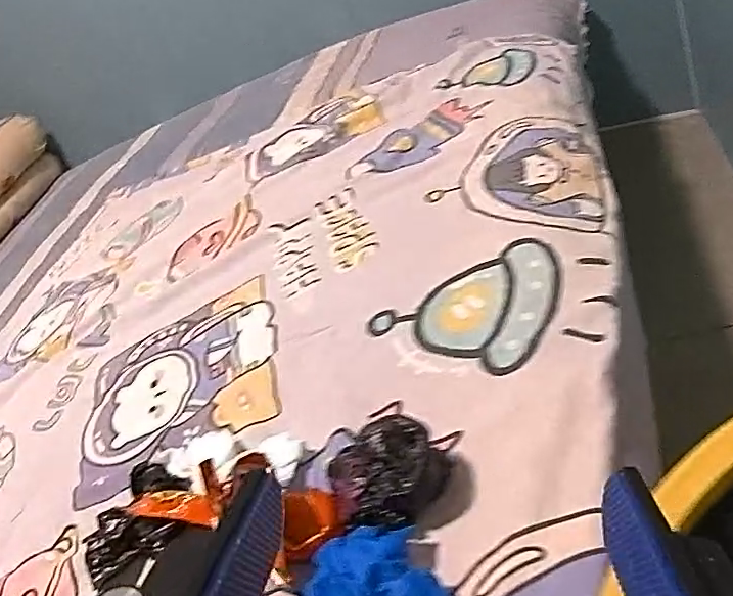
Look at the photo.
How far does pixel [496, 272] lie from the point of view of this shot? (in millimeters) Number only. 553
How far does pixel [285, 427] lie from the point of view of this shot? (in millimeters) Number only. 520
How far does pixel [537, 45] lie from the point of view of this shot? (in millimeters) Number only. 1006
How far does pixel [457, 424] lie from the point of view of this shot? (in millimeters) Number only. 436
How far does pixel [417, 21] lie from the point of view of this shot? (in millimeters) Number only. 1506
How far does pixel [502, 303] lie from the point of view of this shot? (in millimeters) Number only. 519
